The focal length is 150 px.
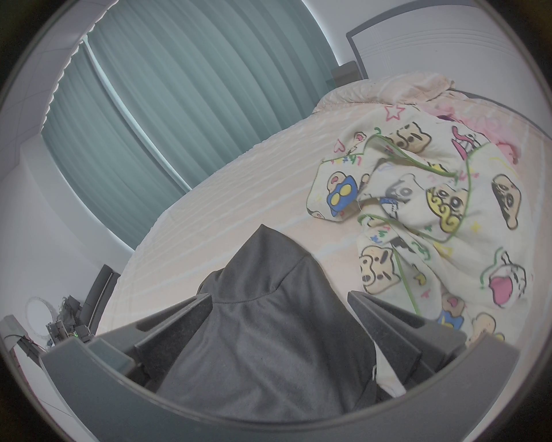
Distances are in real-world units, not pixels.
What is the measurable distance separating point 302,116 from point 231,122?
62.2 centimetres

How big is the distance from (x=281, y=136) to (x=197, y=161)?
901mm

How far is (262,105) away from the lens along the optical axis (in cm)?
103.9

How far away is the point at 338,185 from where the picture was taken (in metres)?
0.164

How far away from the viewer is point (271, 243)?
0.197 m

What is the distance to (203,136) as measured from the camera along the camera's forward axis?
3.637ft

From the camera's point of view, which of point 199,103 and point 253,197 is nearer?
point 253,197

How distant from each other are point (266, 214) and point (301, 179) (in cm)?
10.7

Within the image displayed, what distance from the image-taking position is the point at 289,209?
26.5 centimetres

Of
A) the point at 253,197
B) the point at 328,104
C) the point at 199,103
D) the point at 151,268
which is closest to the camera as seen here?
the point at 253,197

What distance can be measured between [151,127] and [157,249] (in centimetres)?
119.3

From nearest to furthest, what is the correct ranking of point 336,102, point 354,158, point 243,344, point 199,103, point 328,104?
point 243,344 < point 354,158 < point 336,102 < point 328,104 < point 199,103

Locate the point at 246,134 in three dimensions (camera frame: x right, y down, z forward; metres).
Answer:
(-0.253, -0.746, 1.168)

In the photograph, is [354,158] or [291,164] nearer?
[354,158]

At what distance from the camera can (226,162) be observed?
128.6 cm

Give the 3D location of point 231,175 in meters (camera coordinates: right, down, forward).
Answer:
(-0.212, -0.218, 0.677)

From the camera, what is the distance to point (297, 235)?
0.212m

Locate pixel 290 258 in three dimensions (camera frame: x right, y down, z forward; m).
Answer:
(0.017, 0.043, 0.170)

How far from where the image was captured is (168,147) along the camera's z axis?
1.086 metres

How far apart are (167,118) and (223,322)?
5.021 feet

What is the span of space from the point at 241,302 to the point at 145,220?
6.748 ft

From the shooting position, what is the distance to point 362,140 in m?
0.165

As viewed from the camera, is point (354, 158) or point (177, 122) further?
point (177, 122)
